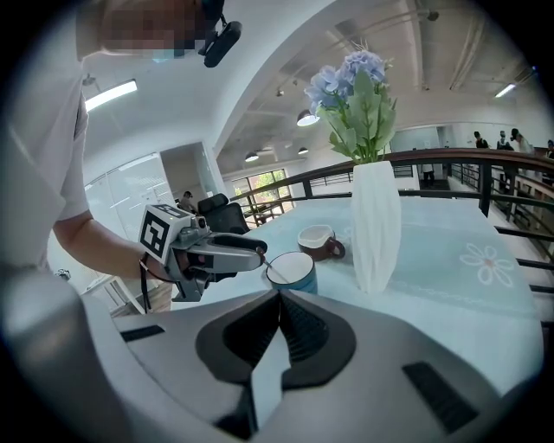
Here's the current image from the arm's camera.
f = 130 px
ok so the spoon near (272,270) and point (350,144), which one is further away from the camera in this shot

the spoon near (272,270)

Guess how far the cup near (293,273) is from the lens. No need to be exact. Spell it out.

eighteen centimetres

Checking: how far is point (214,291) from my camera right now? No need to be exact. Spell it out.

thirty-four centimetres

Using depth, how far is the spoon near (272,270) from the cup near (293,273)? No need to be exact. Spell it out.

four centimetres

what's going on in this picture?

a person is holding a gripper device over a cup on a light blue tablecloth, with another cup and some flowers nearby in a big indoor space.

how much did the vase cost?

i can't tell its price from a photo.

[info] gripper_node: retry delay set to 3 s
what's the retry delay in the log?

the retry delay is 3 s.

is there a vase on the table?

yes, there is

